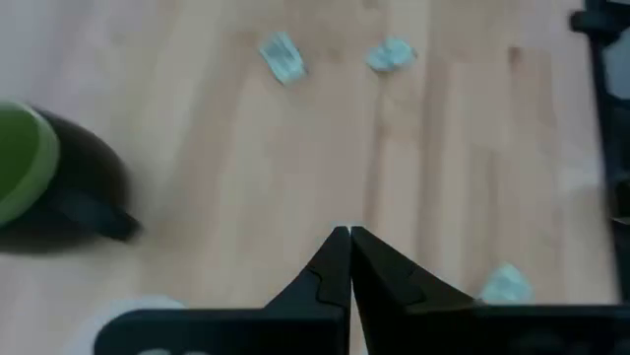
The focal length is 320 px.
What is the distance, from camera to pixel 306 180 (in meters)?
0.298

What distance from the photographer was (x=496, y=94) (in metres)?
0.338

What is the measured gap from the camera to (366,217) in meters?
0.290

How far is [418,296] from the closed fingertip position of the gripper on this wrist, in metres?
0.049

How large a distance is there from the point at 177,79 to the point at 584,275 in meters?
0.429

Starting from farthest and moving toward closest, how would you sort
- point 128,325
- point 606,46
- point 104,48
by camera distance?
1. point 606,46
2. point 104,48
3. point 128,325

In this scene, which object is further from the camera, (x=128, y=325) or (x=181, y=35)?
(x=181, y=35)

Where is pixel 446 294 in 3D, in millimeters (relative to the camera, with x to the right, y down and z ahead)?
(25, 22, 62)

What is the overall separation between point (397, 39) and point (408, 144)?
0.126 meters

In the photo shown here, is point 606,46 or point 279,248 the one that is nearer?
point 279,248

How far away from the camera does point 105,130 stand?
30.5 centimetres

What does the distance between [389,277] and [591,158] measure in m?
0.364

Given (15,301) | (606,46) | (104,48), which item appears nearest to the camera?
(15,301)

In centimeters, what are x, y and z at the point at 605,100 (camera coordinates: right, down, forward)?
(31.1, -8.7, 34.1)

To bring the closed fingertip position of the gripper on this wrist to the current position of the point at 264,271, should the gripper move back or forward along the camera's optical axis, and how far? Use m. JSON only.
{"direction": "forward", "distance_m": 0.162}

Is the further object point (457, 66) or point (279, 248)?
point (457, 66)

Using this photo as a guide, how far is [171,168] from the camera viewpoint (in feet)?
0.972

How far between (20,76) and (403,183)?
39.7cm

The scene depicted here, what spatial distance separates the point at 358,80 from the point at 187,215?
216mm

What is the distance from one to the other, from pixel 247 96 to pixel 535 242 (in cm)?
30.8

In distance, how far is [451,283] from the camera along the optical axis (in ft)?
0.903

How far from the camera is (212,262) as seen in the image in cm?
27.2

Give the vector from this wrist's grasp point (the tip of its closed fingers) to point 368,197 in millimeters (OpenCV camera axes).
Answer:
(37, -4, 186)

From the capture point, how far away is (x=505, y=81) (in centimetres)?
34.3

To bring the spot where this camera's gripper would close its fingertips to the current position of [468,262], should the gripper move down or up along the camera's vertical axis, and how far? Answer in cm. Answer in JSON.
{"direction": "down", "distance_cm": 5.3}

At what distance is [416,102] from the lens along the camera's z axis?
33.0 cm

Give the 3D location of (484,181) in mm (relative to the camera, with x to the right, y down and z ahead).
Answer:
(161, 1, 305)
